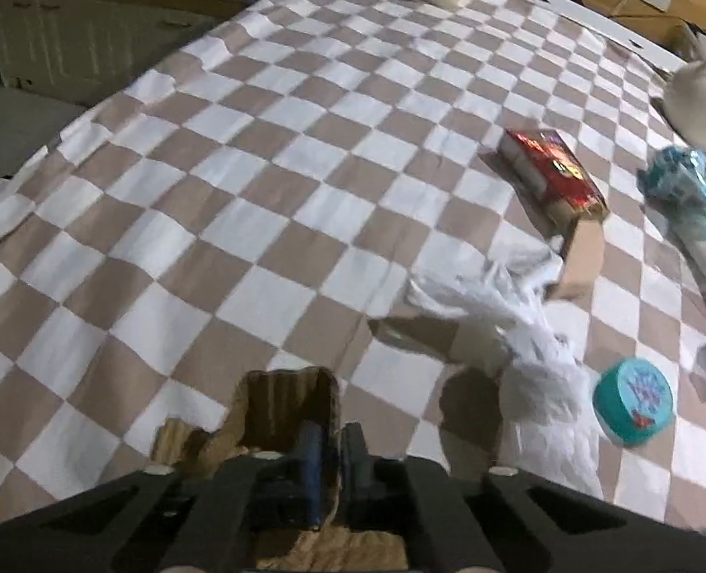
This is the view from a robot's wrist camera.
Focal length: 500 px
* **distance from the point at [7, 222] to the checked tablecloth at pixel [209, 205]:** 0.13 meters
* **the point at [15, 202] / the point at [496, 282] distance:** 0.29 meters
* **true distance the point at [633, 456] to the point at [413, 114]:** 0.30 meters
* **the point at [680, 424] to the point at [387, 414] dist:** 0.19 meters
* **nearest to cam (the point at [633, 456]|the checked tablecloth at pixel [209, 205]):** the point at [633, 456]
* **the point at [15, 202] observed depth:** 0.26 meters
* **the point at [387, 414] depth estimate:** 0.23 meters
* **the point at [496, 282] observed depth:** 0.26 meters
